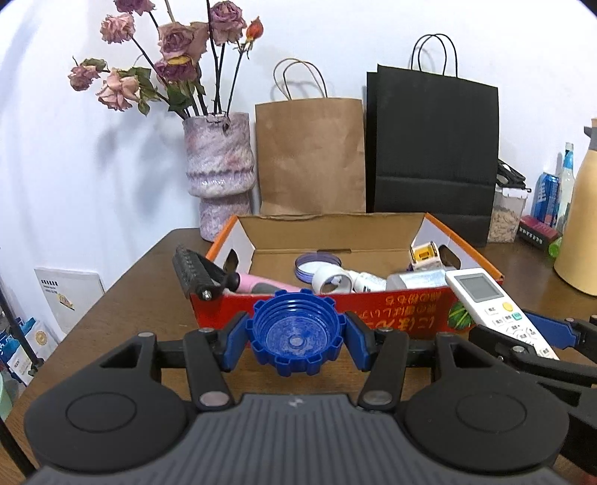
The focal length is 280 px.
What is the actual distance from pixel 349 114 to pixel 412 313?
0.37 m

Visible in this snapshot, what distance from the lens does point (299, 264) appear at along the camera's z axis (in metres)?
0.41

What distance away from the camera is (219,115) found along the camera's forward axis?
1.335 ft

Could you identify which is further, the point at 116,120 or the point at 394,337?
the point at 116,120

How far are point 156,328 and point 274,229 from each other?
0.786 ft

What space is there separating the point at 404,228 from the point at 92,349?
19.39 inches

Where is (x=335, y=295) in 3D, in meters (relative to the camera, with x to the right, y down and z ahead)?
(0.032, 0.039, 0.234)

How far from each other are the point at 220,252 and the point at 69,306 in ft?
2.96

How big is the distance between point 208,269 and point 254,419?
0.717ft

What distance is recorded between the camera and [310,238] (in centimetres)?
45.7

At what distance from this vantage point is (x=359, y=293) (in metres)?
0.23

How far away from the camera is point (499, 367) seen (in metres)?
0.06

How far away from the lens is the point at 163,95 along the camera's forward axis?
0.41 metres

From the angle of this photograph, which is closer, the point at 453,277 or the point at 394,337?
the point at 394,337

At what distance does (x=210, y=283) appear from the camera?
21.4cm

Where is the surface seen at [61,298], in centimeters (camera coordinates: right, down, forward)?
(-89.8, 18.9, 76.1)

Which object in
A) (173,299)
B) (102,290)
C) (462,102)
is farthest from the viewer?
(102,290)

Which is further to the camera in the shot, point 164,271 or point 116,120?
point 116,120

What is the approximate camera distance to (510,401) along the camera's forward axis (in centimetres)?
4.5

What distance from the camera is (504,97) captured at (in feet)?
1.45

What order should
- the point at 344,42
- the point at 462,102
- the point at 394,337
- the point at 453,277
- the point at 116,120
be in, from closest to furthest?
the point at 394,337, the point at 453,277, the point at 462,102, the point at 344,42, the point at 116,120

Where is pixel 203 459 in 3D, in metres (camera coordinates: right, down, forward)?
(-0.017, 0.039, 0.038)

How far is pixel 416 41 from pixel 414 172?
303 mm
